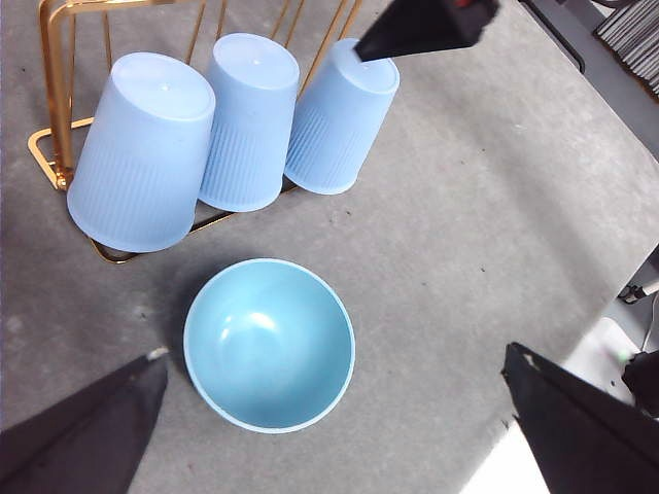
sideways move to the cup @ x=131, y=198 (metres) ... 0.127 to the left
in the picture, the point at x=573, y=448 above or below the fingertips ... below
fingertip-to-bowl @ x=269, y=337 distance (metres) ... 0.256
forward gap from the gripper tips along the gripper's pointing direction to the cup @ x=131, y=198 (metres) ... 0.175
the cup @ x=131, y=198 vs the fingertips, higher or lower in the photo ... higher
